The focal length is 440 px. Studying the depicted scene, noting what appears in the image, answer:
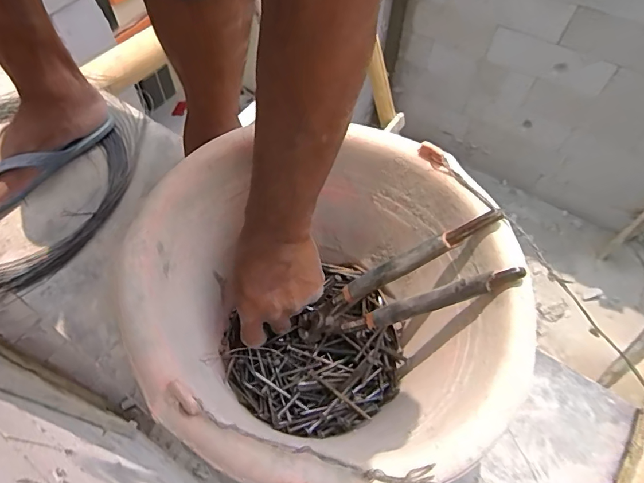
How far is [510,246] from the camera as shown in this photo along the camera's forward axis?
332 millimetres

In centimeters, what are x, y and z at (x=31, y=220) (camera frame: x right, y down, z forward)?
(-37.8, -2.7, 54.5)

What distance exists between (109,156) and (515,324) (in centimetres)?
55.5

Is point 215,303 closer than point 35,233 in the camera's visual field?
Yes

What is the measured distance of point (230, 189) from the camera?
15.53 inches

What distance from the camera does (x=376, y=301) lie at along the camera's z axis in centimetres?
48.2

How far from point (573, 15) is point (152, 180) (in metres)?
2.462

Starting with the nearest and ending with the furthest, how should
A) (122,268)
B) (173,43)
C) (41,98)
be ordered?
(122,268)
(173,43)
(41,98)

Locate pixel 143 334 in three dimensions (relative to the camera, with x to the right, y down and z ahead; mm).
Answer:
(-113, 59, 270)

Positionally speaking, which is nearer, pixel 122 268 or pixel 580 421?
pixel 122 268

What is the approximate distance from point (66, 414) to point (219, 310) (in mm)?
1087

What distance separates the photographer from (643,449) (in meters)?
0.421

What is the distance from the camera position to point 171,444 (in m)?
2.275

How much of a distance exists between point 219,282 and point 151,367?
18.4 centimetres

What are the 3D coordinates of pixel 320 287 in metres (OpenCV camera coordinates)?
(-0.002, 0.041, 0.391)

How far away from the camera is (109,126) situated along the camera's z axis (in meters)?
0.632

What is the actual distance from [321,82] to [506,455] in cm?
40.0

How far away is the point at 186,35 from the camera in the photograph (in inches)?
15.15

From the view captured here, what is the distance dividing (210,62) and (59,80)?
26.8cm

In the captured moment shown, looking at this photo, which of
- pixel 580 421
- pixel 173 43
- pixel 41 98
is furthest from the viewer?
pixel 41 98

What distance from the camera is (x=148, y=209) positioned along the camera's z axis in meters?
0.321

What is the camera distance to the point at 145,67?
0.829 m

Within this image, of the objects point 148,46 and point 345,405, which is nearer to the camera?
point 345,405
